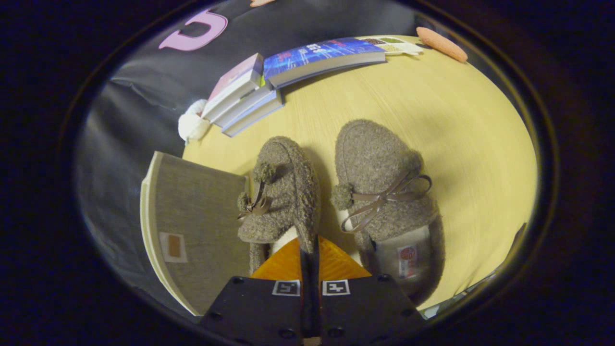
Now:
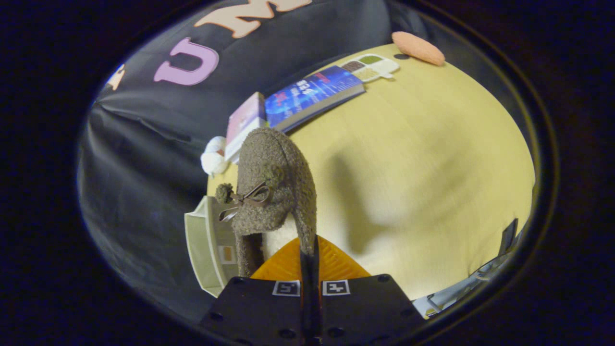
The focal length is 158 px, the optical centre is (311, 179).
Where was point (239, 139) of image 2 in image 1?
[223, 93]
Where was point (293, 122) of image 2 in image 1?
[297, 76]
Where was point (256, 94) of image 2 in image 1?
[256, 54]
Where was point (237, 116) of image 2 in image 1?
[228, 75]
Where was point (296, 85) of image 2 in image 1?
[304, 47]
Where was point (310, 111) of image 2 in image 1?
[319, 67]
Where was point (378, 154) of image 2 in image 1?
[405, 122]
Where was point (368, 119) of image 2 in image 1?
[391, 85]
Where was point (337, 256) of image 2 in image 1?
on the gripper
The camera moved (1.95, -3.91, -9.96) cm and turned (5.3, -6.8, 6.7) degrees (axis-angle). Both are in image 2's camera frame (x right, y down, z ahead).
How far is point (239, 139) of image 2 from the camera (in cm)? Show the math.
Match in image 1: (223, 93)
Lens distortion: too large to triangulate
Depth by eye ≈ 39.4 cm
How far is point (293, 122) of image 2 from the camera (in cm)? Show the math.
Match in image 1: (297, 76)
Lens distortion: too large to triangulate
Depth by eye ≈ 37.1 cm
